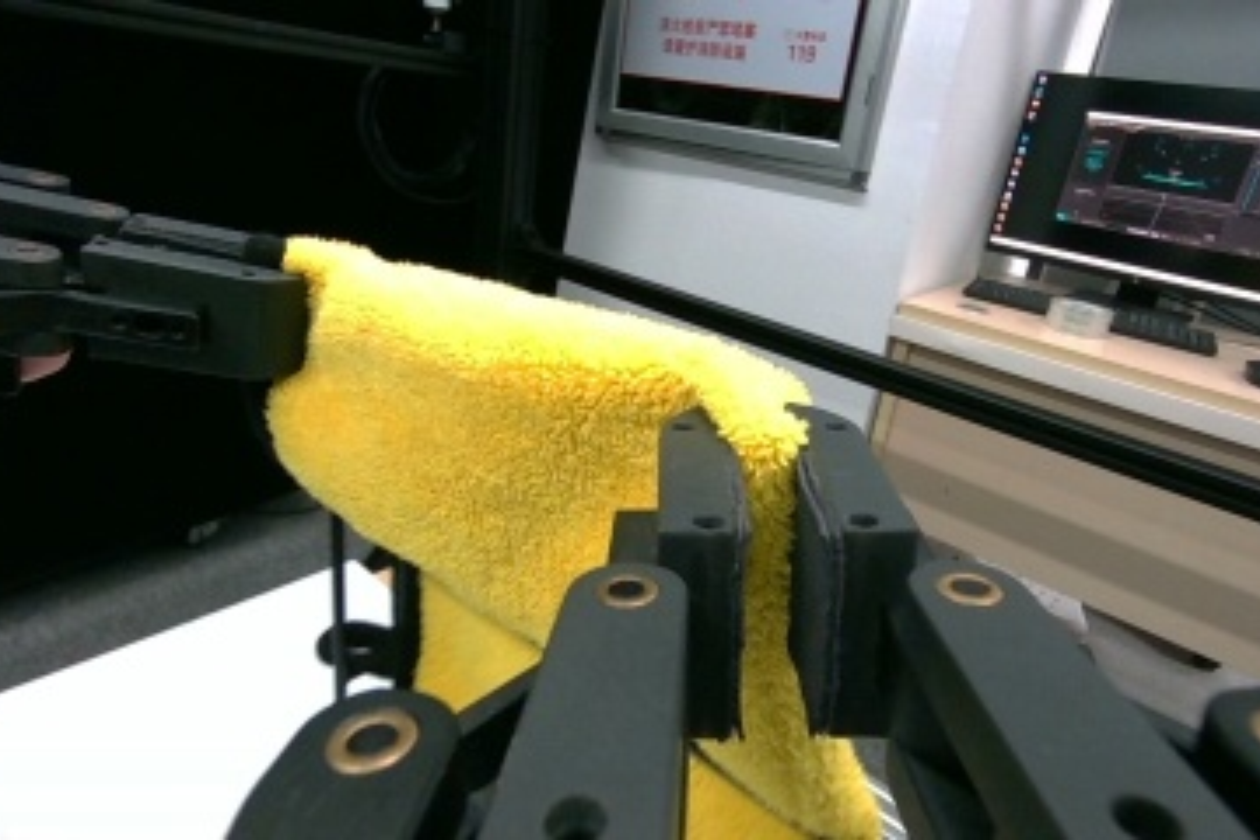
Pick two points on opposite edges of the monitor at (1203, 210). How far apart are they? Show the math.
Actual span ≈ 36.3 cm
Opposite edges: (1192, 298), (1219, 90)
Apparent span = √((1219 − 1192)² + (298 − 90)²) = 210 px
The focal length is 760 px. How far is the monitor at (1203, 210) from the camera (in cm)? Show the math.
Depth = focal length × actual span / apparent span = 760 × 36.3 / 210 = 131.4 cm
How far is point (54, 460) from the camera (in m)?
1.33
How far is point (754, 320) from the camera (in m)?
1.16
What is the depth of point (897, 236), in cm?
130.8
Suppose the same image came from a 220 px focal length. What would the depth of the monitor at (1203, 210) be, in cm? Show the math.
Depth = focal length × actual span / apparent span = 220 × 36.3 / 210 = 38.0 cm
